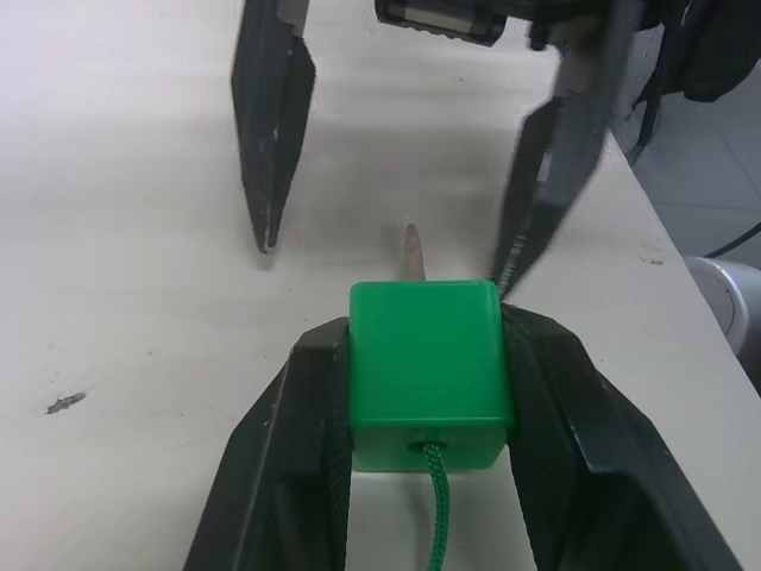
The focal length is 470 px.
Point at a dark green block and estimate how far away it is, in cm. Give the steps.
Pixel: (428, 370)
Edge pixels: (351, 426), (513, 424)
Apparent span = √((513 - 351)² + (426 - 424)²) = 162 px
Real span ≈ 2.6 cm
Depth = focal length × real span / apparent span = 470 × 2.6 / 162 = 7.5 cm
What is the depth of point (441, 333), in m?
0.084
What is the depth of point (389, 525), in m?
0.091
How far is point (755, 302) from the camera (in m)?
0.249
